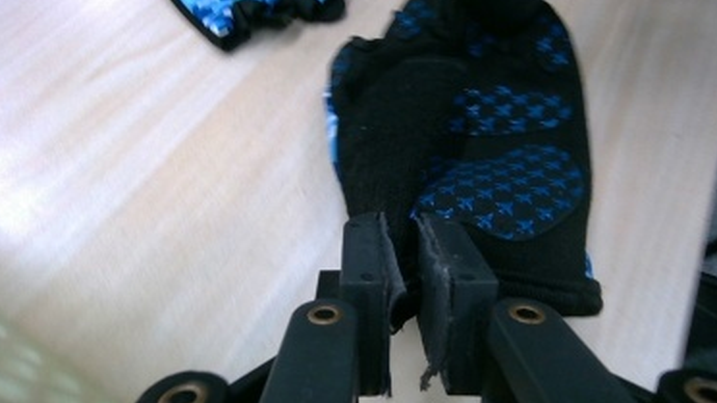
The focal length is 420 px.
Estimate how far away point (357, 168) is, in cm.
11.6
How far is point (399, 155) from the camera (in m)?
0.11
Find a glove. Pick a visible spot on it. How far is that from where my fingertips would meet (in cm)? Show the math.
Where the fingertips would meet: pixel (401, 245), depth ≈ 11.4 cm
Glove: pixel (455, 103), depth ≈ 11.8 cm
Ahead = object depth − fingertip depth = 11.8 − 11.4 = 0.4 cm
Right of the fingertips ≈ 1.6 cm
Down from the fingertips ≈ -4.0 cm
Total distance = √(ahead² + right² + down²) = √(0.4² + 1.6² + (-4.0)²) = 4.3 cm
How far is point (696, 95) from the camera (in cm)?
16.3
